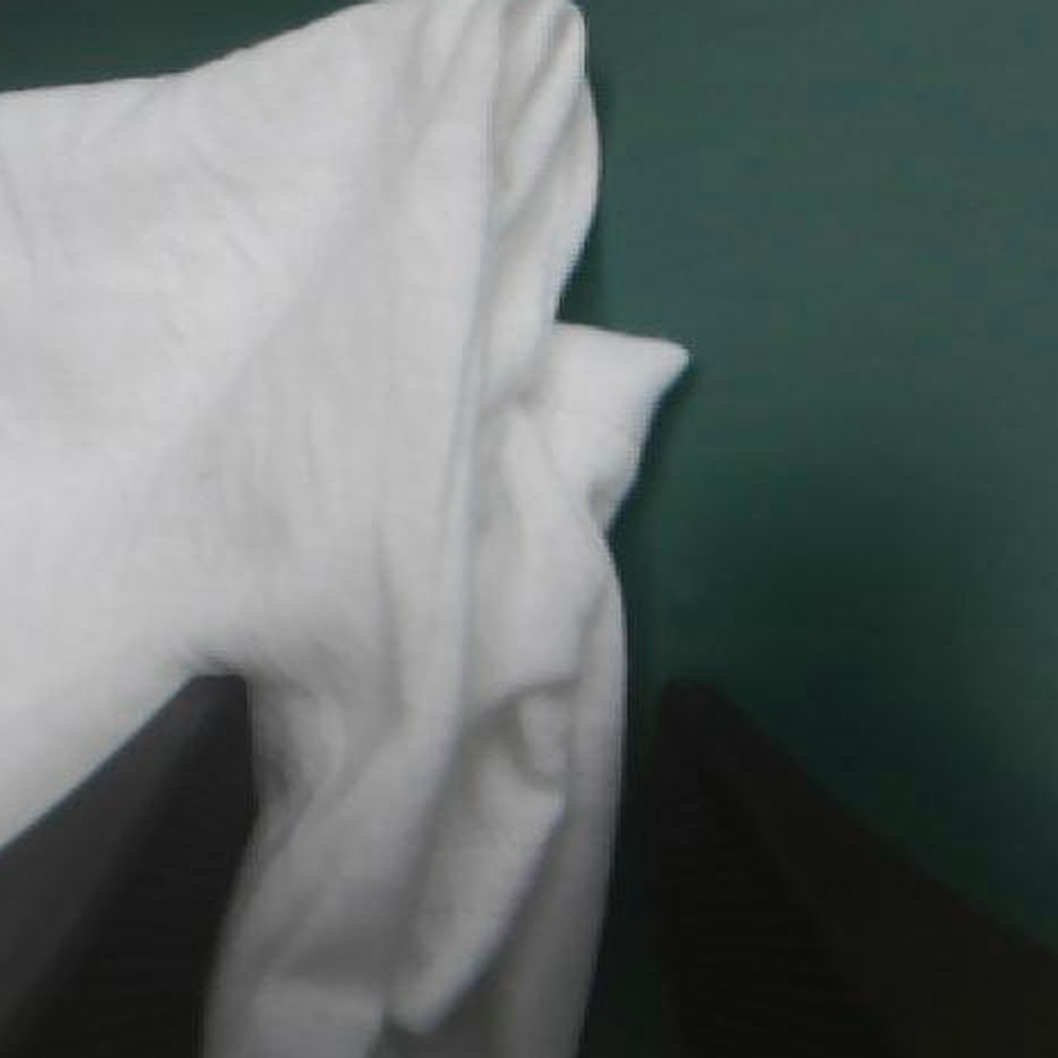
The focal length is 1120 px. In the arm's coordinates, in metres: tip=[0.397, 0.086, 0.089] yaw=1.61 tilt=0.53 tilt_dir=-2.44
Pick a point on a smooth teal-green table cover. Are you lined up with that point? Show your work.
Smooth teal-green table cover: pixel (884, 191)
Where the gripper would land: (454, 760)
Error right in the image ≈ 0.043 m
Error up in the image ≈ 0.061 m
Image right, in the arm's axes = (cos(yaw), sin(yaw)) = (cos(1.61), sin(1.61)) = (-0.039, 0.999)
Image up, in the arm's axes = (-sin(yaw), cos(yaw)) = (-0.999, -0.039)
Move = error right · image right + error up · image up = 0.043 · (-0.039, 0.999) + 0.061 · (-0.999, -0.039) = (-0.063, 0.041) m
Target = tip + move = (0.397, 0.086) + (-0.063, 0.041) = (0.334, 0.127) m
Length of the move = √((-0.063)² + 0.041²) = 0.075 m
Lined up (within 0.02 m)? 0.075 ≥ 0.02, so no
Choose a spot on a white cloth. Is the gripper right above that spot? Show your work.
White cloth: pixel (130, 388)
Where the gripper would land: (454, 760)
Error right in the image ≈ -0.045 m
Error up in the image ≈ 0.042 m
Image right, in the arm's axes = (cos(yaw), sin(yaw)) = (cos(1.61), sin(1.61)) = (-0.039, 0.999)
Image up, in the arm's axes = (-sin(yaw), cos(yaw)) = (-0.999, -0.039)
Move = error right · image right + error up · image up = -0.045 · (-0.039, 0.999) + 0.042 · (-0.999, -0.039) = (-0.040, -0.047) m
Target = tip + move = (0.397, 0.086) + (-0.040, -0.047) = (0.357, 0.039) m
Length of the move = √((-0.040)² + (-0.047)²) = 0.062 m
Lined up (within 0.02 m)? 0.062 ≥ 0.02, so no
